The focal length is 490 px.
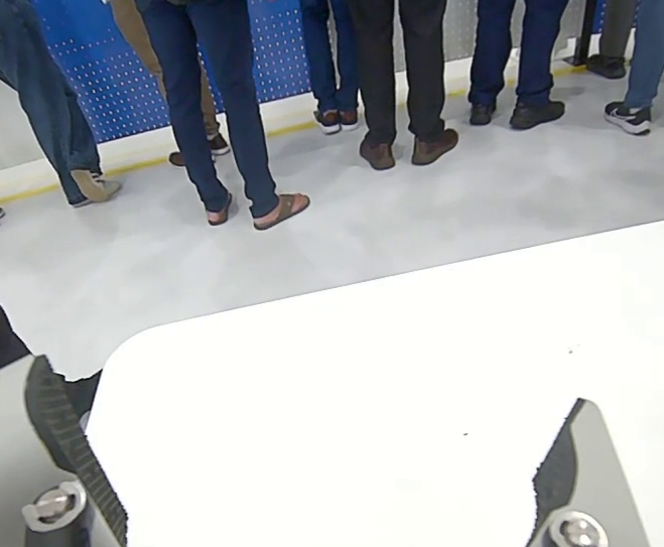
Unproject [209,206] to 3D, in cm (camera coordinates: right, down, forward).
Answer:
(-51.1, -27.7, 208.1)

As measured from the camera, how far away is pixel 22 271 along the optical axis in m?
2.05

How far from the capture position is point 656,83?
203.4 cm

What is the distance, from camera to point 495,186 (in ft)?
6.46

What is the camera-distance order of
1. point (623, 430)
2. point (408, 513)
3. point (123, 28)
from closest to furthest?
point (408, 513) → point (623, 430) → point (123, 28)

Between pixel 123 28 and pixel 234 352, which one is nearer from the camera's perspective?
pixel 234 352

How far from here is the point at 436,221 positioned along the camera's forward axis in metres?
1.83

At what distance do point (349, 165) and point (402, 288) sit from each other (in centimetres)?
192.0

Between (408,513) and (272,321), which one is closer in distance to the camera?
(408,513)

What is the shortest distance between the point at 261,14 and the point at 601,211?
1.88 metres

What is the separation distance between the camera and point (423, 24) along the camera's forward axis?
1.92 m

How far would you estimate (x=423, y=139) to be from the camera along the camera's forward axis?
216.7 cm

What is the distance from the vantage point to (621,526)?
84 millimetres

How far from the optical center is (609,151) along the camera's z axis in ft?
6.75

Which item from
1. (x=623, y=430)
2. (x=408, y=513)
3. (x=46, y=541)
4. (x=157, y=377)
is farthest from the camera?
(x=157, y=377)

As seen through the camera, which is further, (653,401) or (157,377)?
(157,377)

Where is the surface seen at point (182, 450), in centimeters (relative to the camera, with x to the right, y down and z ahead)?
(-11.2, 13.0, 33.8)

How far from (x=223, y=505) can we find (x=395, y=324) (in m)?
0.20

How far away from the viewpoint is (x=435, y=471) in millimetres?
297

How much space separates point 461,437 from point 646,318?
0.607 ft

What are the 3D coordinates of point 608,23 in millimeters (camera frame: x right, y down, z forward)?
(1307, -1176, 2542)

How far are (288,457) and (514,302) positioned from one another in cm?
23.1

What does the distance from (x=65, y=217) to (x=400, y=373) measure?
247.9 cm
